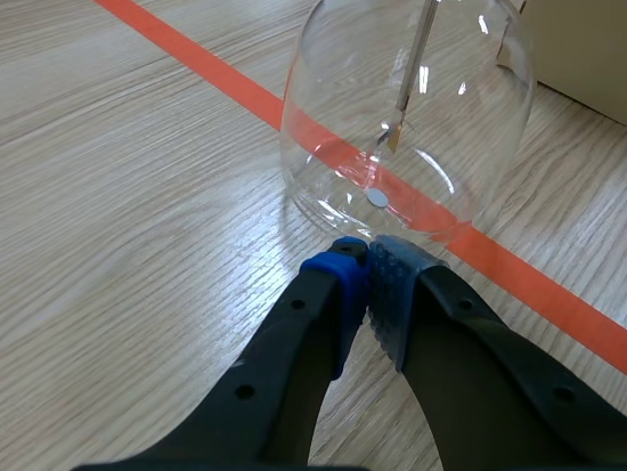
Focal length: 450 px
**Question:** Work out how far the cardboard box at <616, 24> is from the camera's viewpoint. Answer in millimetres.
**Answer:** approximately 240 mm

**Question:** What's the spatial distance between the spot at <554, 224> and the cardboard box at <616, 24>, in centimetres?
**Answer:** approximately 12.7 cm

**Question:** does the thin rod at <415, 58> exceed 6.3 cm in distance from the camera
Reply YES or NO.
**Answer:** YES

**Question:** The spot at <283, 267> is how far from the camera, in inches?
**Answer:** approximately 7.3 in

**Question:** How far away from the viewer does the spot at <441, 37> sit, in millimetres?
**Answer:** approximately 134 mm

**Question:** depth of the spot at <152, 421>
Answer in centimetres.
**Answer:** approximately 14.5 cm

